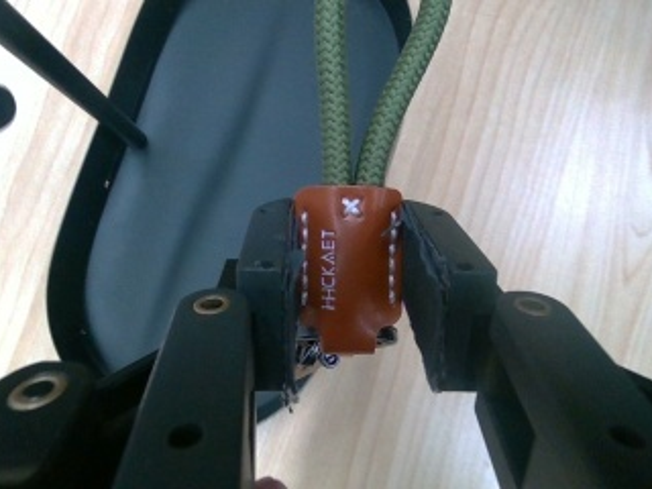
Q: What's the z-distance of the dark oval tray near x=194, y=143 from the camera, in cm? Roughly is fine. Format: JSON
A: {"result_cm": 27}
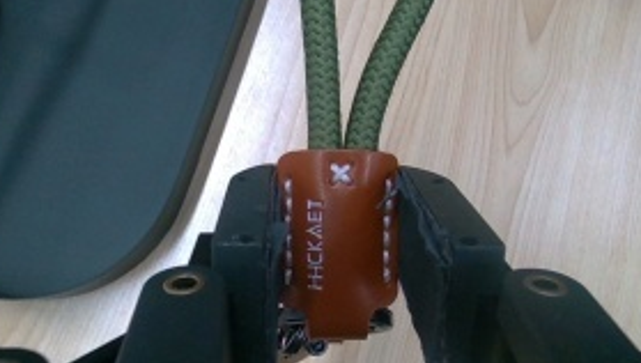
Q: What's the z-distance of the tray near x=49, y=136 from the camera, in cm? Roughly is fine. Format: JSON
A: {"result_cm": 27}
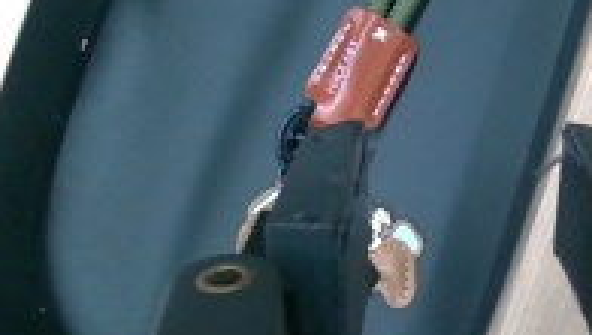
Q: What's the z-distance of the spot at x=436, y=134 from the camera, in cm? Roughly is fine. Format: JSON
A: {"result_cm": 21}
